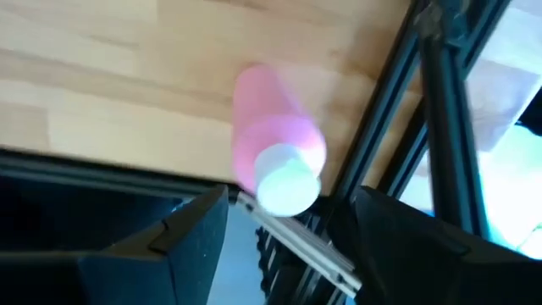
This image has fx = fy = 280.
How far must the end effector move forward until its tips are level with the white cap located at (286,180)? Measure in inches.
0.4 inches
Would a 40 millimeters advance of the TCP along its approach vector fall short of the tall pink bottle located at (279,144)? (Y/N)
N
